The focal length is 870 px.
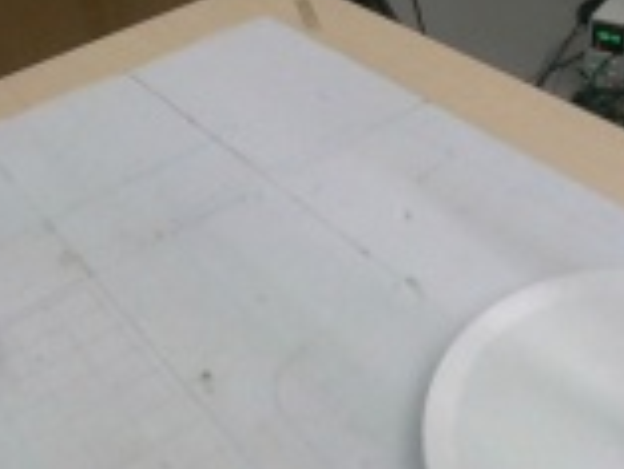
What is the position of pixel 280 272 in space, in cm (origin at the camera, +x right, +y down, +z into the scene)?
(-1.9, 2.0, 47.4)

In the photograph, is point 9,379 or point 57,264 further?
point 57,264

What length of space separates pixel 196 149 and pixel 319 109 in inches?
3.60

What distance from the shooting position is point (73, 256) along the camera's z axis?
1.622ft

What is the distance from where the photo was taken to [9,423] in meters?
0.41

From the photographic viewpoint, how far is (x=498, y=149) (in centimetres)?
54.6

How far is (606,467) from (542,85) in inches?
60.27

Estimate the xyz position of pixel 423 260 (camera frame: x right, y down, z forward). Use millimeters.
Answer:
(58, 13, 474)

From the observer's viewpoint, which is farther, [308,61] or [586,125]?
[308,61]

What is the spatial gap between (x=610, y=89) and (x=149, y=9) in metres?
1.10

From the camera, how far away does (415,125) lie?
57.1 cm

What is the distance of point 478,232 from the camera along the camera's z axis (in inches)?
19.19

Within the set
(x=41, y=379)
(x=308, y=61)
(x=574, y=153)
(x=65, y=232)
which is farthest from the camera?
(x=308, y=61)

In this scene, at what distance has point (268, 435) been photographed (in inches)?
15.46

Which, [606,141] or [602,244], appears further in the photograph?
[606,141]

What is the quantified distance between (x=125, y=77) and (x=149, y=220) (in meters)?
0.18

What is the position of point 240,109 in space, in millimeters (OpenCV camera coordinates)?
(-52, -89, 604)

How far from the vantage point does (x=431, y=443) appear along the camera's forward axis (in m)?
0.37

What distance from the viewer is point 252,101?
1.998 ft

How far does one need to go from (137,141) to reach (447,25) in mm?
1569

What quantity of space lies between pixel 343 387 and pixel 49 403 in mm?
141

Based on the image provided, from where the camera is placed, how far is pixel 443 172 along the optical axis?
1.744ft

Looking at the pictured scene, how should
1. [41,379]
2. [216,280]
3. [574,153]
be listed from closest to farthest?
[41,379], [216,280], [574,153]
